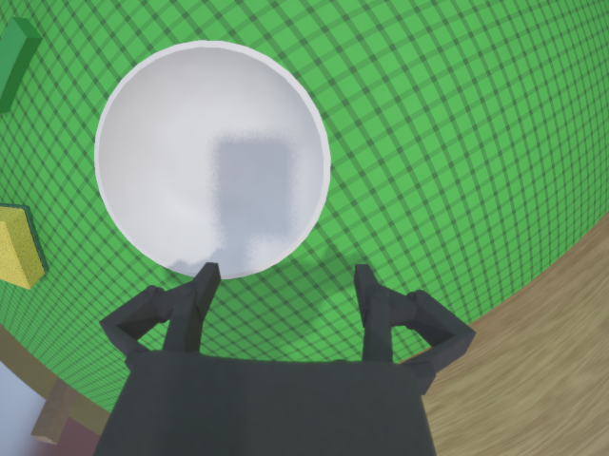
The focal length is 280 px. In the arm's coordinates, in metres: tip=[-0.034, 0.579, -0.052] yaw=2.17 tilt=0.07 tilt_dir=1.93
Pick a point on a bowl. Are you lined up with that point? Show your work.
Bowl: at (212, 159)
Spot straight below the gripper: (286, 236)
Error right in the picture ~ -0.040 m
Error up in the picture ~ 0.038 m
Picture right, in the arm's axes = (cos(yaw), sin(yaw)) = (cos(2.17), sin(2.17)) = (-0.564, 0.826)
Picture up, in the arm's axes = (-sin(yaw), cos(yaw)) = (-0.826, -0.564)
Move = error right * picture right + error up * picture up = -0.040 * (-0.564, 0.826) + 0.038 * (-0.826, -0.564) = (-0.009, -0.054) m
Goal = tip + move = (-0.034, 0.579) + (-0.009, -0.054) = (-0.043, 0.525) m
Distance to move = sqrt((-0.009)**2 + (-0.054)**2) = 0.055 m
Lined up (within 0.02 m)? 0.055 >= 0.02, so no
